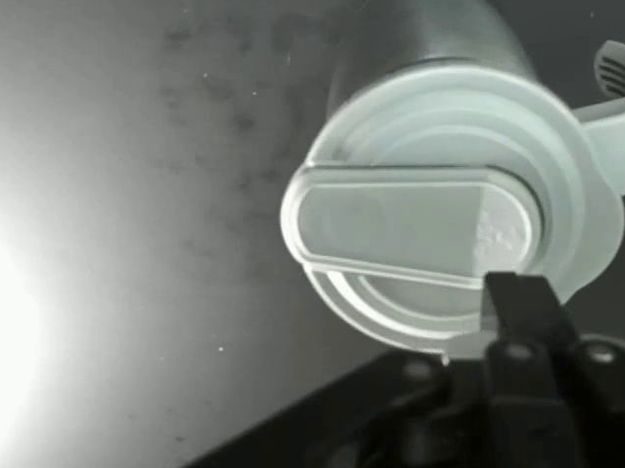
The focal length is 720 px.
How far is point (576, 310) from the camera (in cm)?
49.2
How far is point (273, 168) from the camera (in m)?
0.450
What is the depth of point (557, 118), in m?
0.190
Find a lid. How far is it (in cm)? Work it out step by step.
Position in the image: (448, 188)
Endpoints: (310, 279), (579, 130)
Size in the image = √((579 − 310)² + (279 − 130)²) = 308 px
Physical size ≈ 8.5 cm
Depth = focal length × physical size ÷ size in the image = 720 × 8.5 ÷ 308 = 19.9 cm
